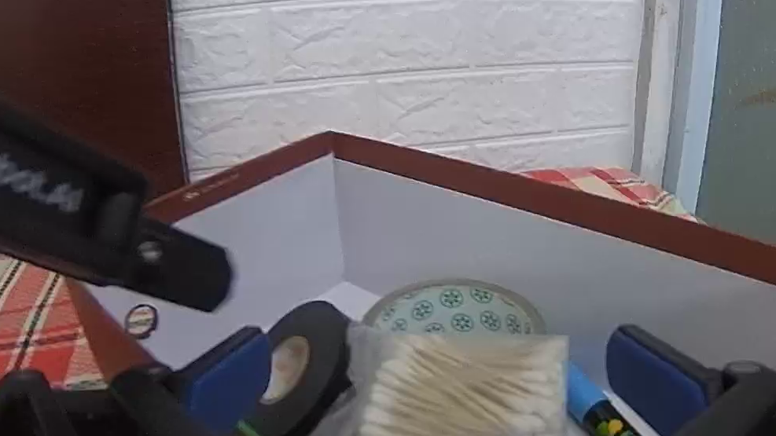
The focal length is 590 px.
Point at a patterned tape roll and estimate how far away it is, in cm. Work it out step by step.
Location: (456, 309)
Edges: (372, 306), (536, 308)
Size in the image = sqrt((536 - 372)^2 + (308 - 306)^2) = 164 px
Physical size: about 8.0 cm
Distance = focal length * physical size / size in the image = 590 * 8.0 / 164 = 28.8 cm
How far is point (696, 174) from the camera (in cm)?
63.3
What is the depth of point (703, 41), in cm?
57.1
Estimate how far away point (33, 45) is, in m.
0.391
